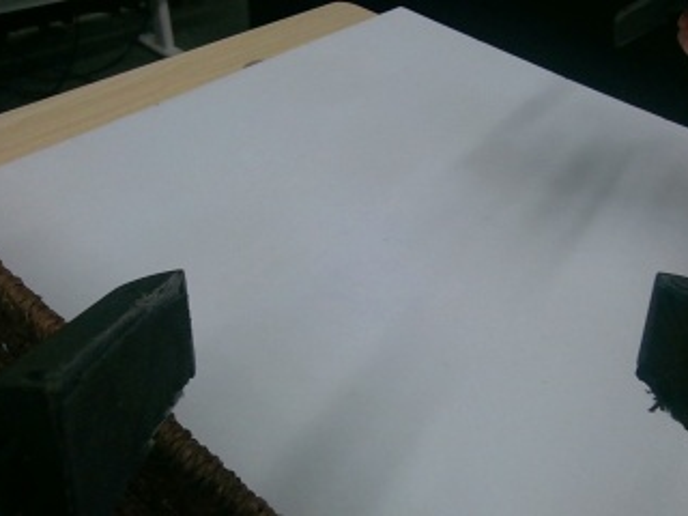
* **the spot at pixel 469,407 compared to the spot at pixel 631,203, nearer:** spot at pixel 469,407
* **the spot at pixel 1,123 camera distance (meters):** 0.42
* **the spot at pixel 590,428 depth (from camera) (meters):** 0.26
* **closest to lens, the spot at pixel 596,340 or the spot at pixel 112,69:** spot at pixel 596,340
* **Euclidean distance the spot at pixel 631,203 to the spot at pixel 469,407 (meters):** 0.27
